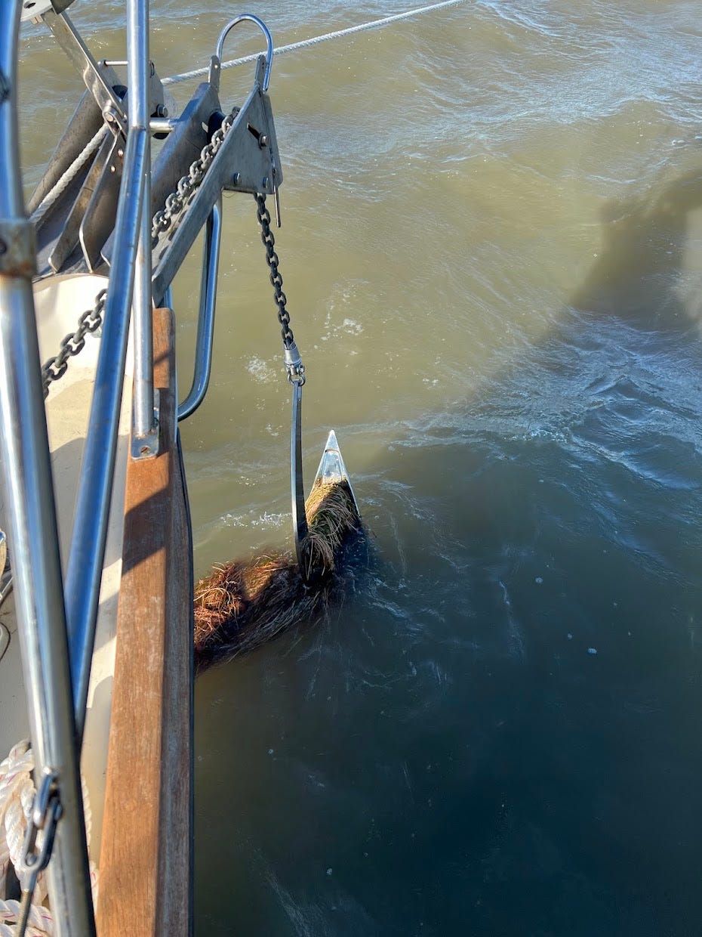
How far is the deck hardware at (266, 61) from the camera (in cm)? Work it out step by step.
Opposite edges: (262, 20), (262, 89)
True span ≈ 25.8 cm
Span in the image = 89 − 20 = 69 px
Focal length ≈ 760 px
Distance from the camera = focal length × true span ÷ span in the image = 760 × 25.8 ÷ 69 = 284.2 cm
